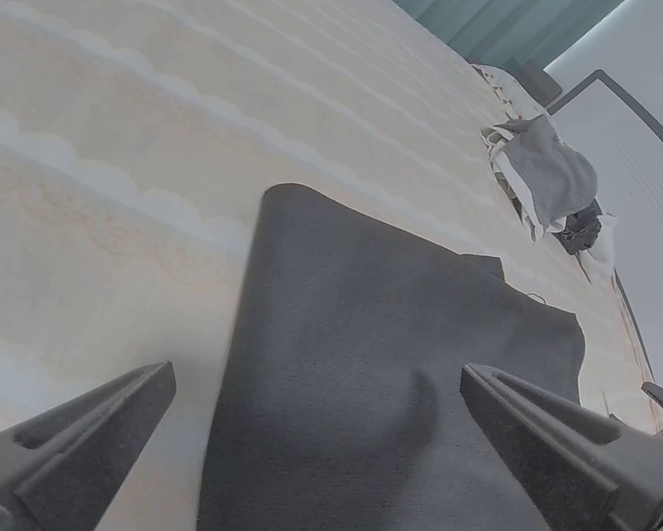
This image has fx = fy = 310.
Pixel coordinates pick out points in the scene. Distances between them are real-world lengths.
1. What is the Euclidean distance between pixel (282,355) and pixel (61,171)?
110 mm.
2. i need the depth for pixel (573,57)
1123 mm.
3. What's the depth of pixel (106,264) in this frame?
92 mm.
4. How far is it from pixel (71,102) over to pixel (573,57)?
1941 mm.
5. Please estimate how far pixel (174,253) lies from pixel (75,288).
38 mm.
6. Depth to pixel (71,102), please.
99 mm.
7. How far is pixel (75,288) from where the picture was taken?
83 mm.
